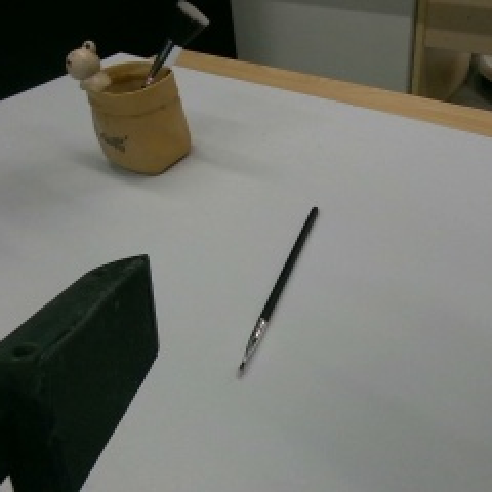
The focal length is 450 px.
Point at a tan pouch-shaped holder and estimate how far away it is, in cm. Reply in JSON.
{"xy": [140, 124], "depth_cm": 36.8}
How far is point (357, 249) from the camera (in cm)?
31.2
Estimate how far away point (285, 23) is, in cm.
157.9
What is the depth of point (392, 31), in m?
1.44
